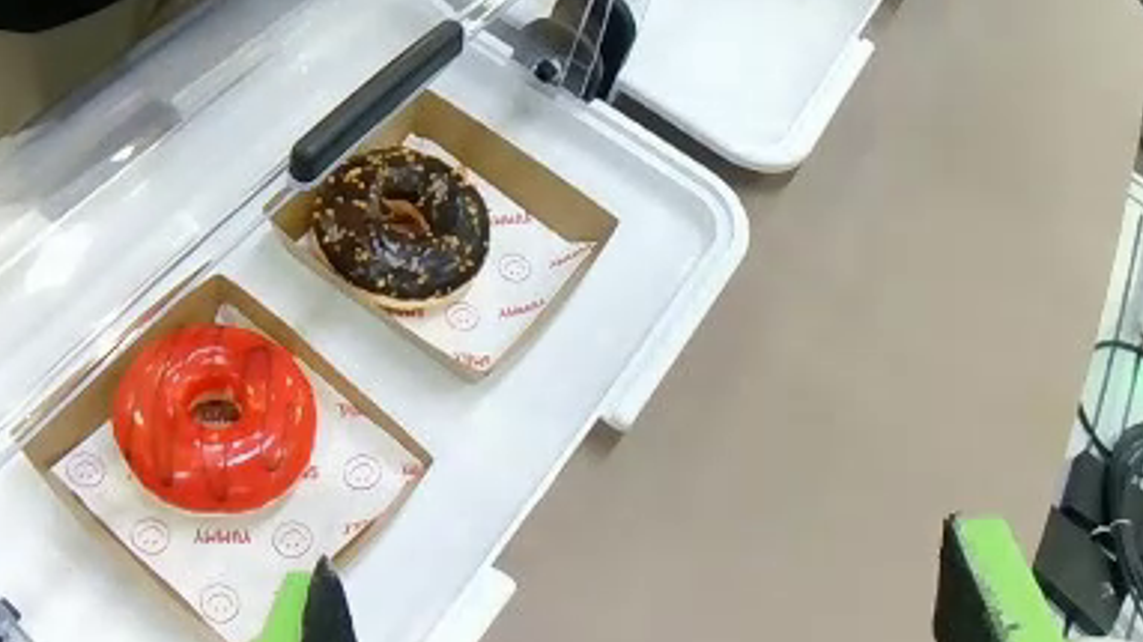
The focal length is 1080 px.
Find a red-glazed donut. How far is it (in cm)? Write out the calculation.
Location: (213, 410)
Endpoints: (114, 419), (314, 419)
Apparent size = 314 − 114 = 200 px
Physical size ≈ 9.3 cm
Depth = focal length × physical size ÷ apparent size = 1080 × 9.3 ÷ 200 = 50.2 cm
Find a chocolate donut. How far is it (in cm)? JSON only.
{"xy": [401, 219], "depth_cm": 59.2}
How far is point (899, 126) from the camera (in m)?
0.907
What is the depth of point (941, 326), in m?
0.765
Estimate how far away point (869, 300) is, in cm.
75.6
